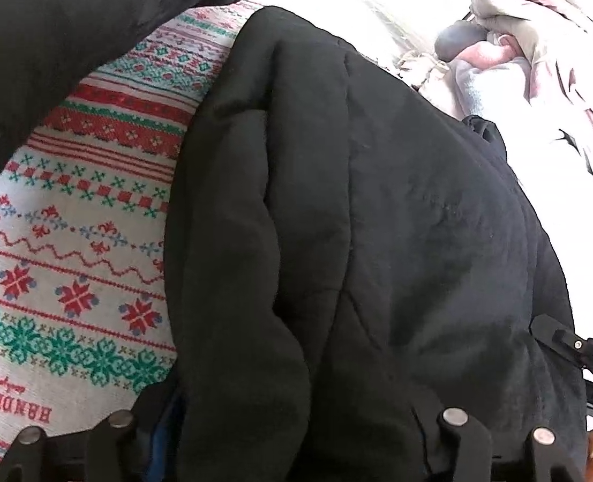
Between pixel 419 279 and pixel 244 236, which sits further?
pixel 419 279

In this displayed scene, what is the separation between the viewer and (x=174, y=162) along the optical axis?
0.546ft

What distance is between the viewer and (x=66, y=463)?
0.05 metres

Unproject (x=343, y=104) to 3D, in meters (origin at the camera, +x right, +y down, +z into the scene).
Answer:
(0.020, -0.058, 0.131)

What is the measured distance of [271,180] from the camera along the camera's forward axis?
0.353 ft

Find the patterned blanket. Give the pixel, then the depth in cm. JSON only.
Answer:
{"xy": [46, 277], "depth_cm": 10.8}

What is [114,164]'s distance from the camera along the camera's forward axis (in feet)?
0.49

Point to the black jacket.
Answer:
(352, 234)

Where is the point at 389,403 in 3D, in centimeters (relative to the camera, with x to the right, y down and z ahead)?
(2.4, 4.0, 7.4)

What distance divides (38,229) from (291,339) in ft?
0.41

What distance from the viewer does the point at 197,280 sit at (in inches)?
3.47

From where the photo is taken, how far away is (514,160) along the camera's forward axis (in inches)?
16.26

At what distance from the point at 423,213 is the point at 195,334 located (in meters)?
0.12

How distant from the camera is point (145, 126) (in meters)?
0.17

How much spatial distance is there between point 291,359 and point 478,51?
48.9 centimetres

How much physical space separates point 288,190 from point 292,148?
18 mm

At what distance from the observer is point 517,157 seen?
0.41 metres

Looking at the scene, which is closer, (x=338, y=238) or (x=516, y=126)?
(x=338, y=238)

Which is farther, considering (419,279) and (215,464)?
(419,279)
